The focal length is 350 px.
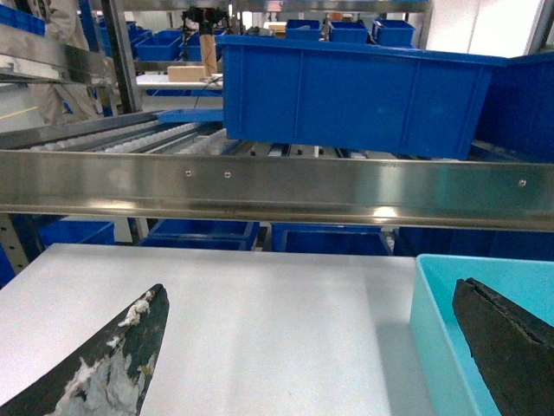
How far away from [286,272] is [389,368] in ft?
0.706

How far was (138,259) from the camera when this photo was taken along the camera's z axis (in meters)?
0.593

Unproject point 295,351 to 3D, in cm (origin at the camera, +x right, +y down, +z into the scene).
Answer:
(1.6, 16.9, 42.8)

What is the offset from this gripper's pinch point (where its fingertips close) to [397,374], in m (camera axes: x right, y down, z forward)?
(0.124, 0.162, 0.297)

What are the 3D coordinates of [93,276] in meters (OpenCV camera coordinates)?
(-0.303, 0.100, 0.555)

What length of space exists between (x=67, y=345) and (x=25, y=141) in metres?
0.490

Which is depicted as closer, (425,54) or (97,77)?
(425,54)

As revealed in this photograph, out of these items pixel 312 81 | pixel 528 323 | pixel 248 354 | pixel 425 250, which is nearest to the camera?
pixel 528 323

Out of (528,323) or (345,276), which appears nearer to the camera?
(528,323)

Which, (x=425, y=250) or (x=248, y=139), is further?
(x=425, y=250)

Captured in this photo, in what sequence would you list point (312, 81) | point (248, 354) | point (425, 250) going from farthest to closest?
point (425, 250), point (312, 81), point (248, 354)

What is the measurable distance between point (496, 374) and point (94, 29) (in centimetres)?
140.2

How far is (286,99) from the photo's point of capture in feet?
1.985

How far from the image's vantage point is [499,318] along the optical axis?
0.272ft

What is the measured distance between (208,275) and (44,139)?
531 millimetres

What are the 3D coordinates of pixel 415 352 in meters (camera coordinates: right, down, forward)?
(0.162, 0.169, 0.424)

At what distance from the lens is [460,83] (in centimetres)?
57.0

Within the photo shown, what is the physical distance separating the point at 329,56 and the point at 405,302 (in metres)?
0.405

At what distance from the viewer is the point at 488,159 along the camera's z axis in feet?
1.966

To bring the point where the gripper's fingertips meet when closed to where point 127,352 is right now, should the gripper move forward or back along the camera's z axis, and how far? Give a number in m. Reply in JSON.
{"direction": "back", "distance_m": 0.023}

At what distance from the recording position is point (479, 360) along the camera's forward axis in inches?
3.70

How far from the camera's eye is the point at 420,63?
55.9 centimetres

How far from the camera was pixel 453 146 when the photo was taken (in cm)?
61.7

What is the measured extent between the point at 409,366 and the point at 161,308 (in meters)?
0.393

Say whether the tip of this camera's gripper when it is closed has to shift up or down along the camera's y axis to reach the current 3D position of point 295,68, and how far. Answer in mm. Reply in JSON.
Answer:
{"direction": "up", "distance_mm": 267}

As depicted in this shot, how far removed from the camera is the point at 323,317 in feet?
1.562

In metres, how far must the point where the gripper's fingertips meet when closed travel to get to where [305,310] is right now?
0.404
